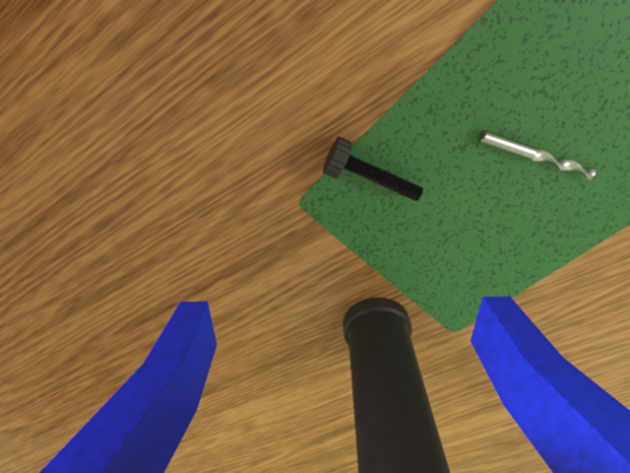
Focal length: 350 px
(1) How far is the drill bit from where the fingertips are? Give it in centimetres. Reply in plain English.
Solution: I'd put it at 31.3 cm.
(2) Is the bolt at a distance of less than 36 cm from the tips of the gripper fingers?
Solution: yes
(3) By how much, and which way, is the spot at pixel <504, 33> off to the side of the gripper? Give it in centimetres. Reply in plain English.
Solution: 15.4 cm right to line up with the spot at pixel <504, 33>.
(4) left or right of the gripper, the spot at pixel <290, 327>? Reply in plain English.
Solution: From what I can see, left.
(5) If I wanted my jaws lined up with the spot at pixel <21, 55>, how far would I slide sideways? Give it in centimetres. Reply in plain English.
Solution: Should be 27.5 cm left.
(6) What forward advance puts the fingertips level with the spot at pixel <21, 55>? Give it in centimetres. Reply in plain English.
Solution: 26.4 cm along the approach axis.
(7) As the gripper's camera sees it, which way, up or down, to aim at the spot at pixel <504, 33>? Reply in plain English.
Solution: Up, in its own frame.
